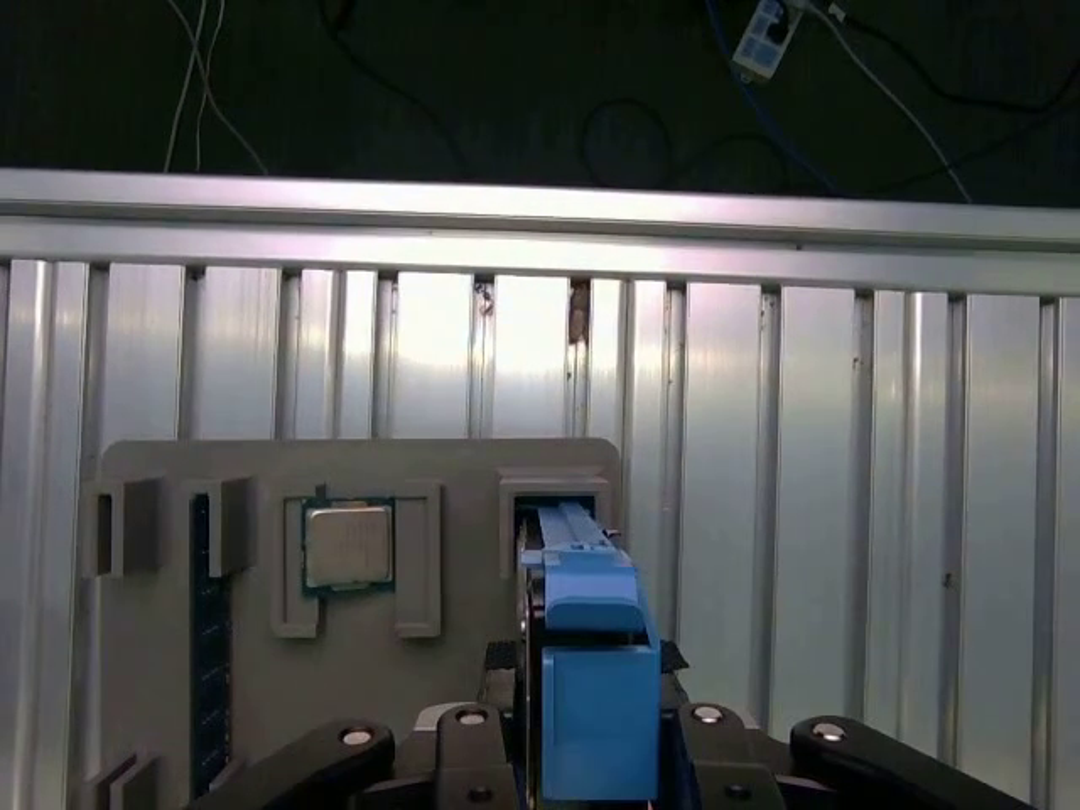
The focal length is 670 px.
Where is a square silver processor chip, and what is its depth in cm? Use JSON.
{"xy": [346, 535], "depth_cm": 25.7}
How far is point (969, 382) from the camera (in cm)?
28.2
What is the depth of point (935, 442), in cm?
28.2
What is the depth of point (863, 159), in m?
1.141
